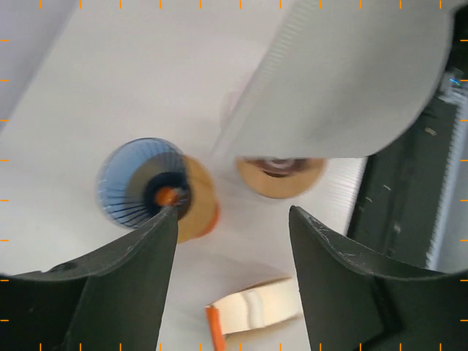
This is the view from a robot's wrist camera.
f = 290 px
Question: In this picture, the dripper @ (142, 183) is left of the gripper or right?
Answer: Hmm, left.

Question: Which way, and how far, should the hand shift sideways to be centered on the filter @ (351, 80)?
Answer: For the filter @ (351, 80): 54 mm to the right.

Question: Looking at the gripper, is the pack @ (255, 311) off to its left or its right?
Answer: My answer: right.

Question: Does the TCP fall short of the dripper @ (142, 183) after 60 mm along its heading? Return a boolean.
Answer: true

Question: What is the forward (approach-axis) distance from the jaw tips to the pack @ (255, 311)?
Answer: 16 mm in the pointing direction.

